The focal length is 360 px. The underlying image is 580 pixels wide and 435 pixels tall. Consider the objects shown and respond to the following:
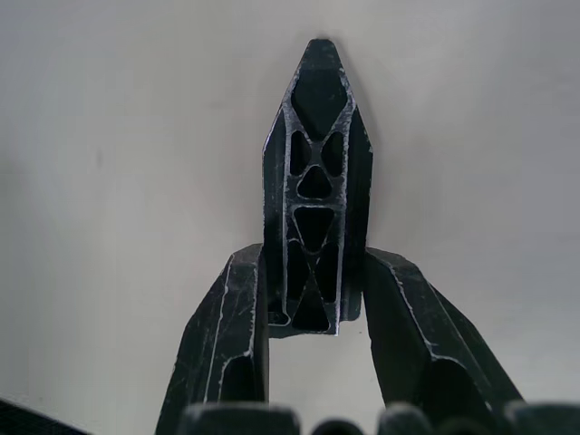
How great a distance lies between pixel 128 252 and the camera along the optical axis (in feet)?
0.394

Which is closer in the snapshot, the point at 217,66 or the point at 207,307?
the point at 207,307

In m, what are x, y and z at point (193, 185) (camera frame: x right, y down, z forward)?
(-0.028, -0.009, 0.106)

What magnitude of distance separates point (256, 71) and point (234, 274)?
53 mm

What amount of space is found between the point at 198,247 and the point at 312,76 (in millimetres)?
64

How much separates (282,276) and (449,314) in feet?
0.129

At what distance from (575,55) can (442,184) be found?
0.126 ft

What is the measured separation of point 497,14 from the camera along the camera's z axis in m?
0.077

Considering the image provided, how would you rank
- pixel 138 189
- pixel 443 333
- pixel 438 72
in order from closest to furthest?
pixel 443 333
pixel 438 72
pixel 138 189

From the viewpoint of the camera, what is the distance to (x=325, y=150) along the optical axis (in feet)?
0.261

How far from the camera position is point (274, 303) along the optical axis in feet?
0.302

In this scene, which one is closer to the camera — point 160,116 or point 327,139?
point 327,139

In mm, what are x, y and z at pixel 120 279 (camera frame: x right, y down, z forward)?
(-60, 23, 125)

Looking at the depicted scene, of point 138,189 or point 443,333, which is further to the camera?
point 138,189

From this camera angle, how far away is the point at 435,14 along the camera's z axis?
0.262 ft

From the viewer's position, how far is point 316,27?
8.6 cm

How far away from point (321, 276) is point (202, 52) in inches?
2.61

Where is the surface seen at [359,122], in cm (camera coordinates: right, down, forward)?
(1.6, -2.0, 7.9)

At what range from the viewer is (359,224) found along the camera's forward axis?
0.086 meters

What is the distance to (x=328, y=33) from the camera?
86 millimetres

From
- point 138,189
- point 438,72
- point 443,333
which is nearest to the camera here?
point 443,333

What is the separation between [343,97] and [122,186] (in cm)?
7.5

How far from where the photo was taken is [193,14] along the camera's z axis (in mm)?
91
